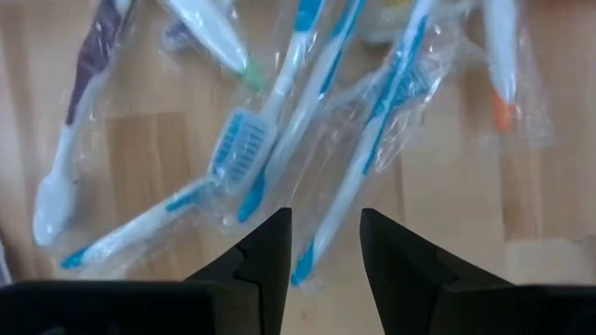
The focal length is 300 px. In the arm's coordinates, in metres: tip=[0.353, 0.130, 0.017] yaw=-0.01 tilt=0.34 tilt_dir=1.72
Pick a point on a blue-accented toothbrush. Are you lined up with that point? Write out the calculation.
Blue-accented toothbrush: pixel (396, 88)
Spot straight below the gripper: (325, 212)
Error right in the picture ≈ 0.027 m
Error up in the picture ≈ 0.050 m
Picture right, in the arm's axes = (cos(yaw), sin(yaw)) = (cos(-0.01), sin(-0.01)) = (1.000, -0.010)
Picture up, in the arm's axes = (-sin(yaw), cos(yaw)) = (0.010, 1.000)
Move = error right · picture right + error up · picture up = 0.027 · (1.000, -0.010) + 0.050 · (0.010, 1.000) = (0.028, 0.050) m
Target = tip + move = (0.353, 0.130) + (0.028, 0.050) = (0.381, 0.180) m
Distance to move = √(0.028² + 0.050²) = 0.057 m
Lined up (within 0.02 m)? 0.057 ≥ 0.02, so no
